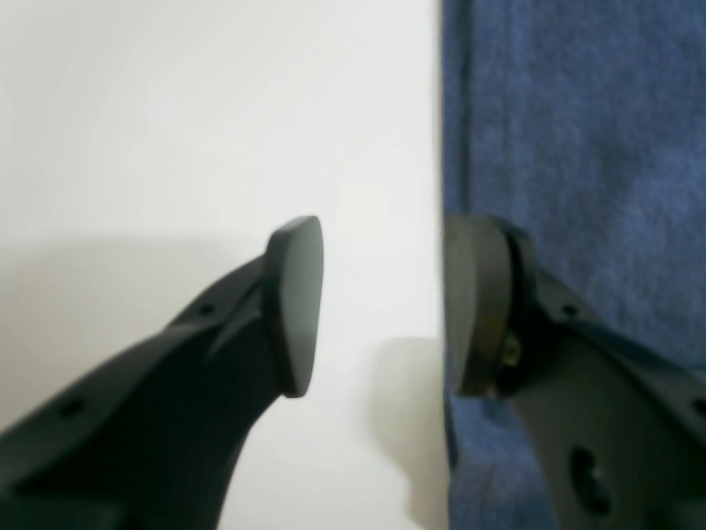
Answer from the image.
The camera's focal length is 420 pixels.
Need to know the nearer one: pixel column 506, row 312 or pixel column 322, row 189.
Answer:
Of pixel column 506, row 312 and pixel column 322, row 189, the camera is closer to pixel column 506, row 312.
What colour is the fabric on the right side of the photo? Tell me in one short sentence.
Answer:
The fabric is dark blue.
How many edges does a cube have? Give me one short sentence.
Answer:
A cube has twelve edges.
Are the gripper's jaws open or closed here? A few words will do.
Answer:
Open, with a gap between
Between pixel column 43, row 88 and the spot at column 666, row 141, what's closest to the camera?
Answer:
Looking at pixel column 43, row 88 and the spot at column 666, row 141, what sits nearer the lens is the spot at column 666, row 141.
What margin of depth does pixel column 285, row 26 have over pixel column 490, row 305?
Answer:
The additional distance from the camera to pixel column 285, row 26, beyond pixel column 490, row 305, is 105 millimeters.
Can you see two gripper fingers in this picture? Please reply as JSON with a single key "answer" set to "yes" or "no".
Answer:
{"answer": "yes"}
